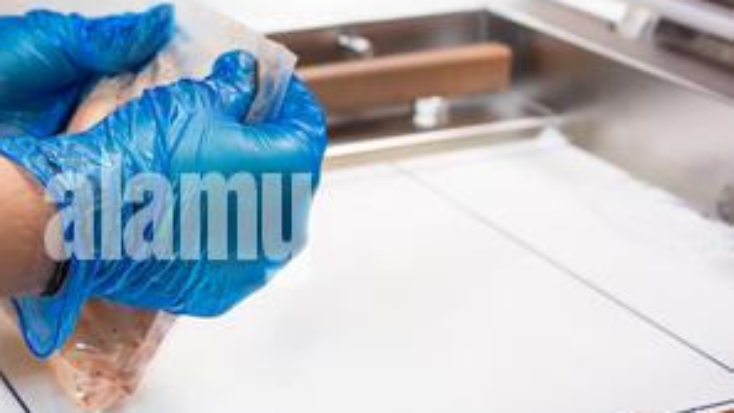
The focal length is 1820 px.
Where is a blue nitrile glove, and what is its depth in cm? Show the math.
Location: (171, 161)
Edge pixels: (16, 305), (310, 95)
Apparent size = √((310 − 16)² + (305 − 95)²) = 361 px
True size ≈ 16.8 cm
Distance = focal length × true size / apparent size = 1820 × 16.8 / 361 = 84.7 cm
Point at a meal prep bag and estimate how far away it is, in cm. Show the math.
Location: (127, 327)
Edge pixels: (82, 406), (216, 16)
Apparent size = √((216 − 82)² + (406 − 16)²) = 412 px
True size ≈ 20.4 cm
Distance = focal length × true size / apparent size = 1820 × 20.4 / 412 = 90.1 cm
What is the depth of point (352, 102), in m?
1.170
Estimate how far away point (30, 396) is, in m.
0.916
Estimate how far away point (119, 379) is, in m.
0.888
